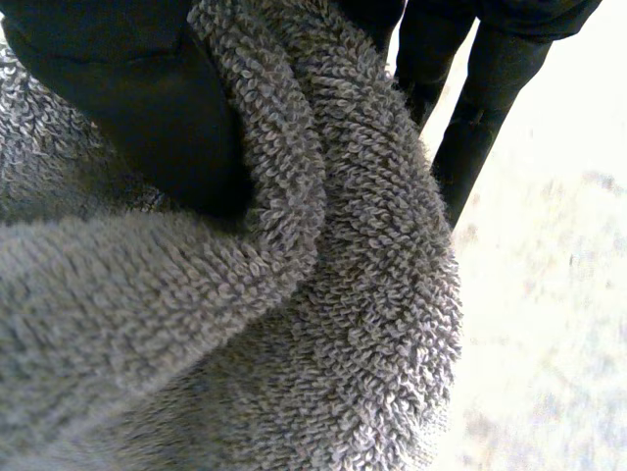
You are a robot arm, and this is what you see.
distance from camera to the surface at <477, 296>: 0.61 m
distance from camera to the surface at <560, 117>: 0.60 m
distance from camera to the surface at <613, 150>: 0.58 m
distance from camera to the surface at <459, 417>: 0.61 m
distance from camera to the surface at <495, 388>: 0.59 m
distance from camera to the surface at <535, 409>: 0.57 m
